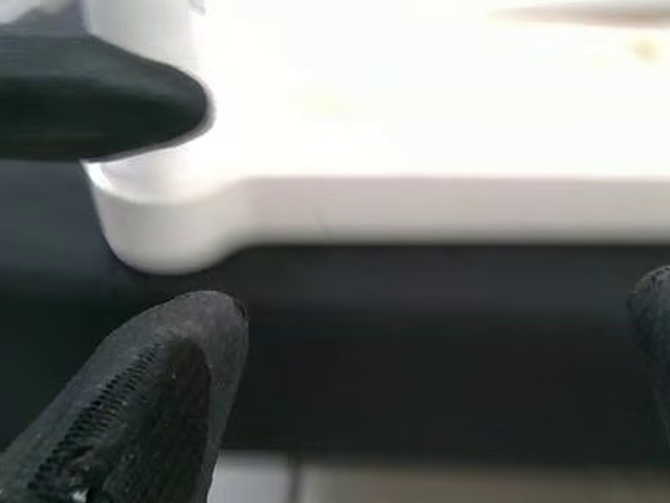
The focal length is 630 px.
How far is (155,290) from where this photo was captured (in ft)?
0.870

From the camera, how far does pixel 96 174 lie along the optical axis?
25.2 cm

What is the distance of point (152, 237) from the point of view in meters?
0.257

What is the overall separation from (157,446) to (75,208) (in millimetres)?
239

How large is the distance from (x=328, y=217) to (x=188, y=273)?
0.206 feet

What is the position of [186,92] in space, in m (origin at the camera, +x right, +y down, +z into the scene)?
(-0.035, -0.038, 0.153)

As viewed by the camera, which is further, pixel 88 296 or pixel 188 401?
pixel 88 296

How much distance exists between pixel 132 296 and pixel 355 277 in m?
0.092

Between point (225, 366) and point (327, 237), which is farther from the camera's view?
point (327, 237)

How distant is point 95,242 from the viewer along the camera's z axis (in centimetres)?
27.5

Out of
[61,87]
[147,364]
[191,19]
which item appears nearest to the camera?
[147,364]

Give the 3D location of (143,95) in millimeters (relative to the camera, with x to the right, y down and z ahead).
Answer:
(-44, -36, 148)

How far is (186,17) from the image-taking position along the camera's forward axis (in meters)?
0.246

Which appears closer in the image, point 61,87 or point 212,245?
point 61,87

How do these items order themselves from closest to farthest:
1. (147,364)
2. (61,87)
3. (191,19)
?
(147,364) < (61,87) < (191,19)

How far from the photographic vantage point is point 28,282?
10.59 inches

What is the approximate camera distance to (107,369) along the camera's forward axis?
7.4 cm

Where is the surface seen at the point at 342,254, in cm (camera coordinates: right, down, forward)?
(0.4, 0.1, 27.2)

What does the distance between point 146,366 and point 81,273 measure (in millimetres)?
210

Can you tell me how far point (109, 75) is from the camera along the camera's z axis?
146 mm

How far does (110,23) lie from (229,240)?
0.311 ft

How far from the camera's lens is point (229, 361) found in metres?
0.095
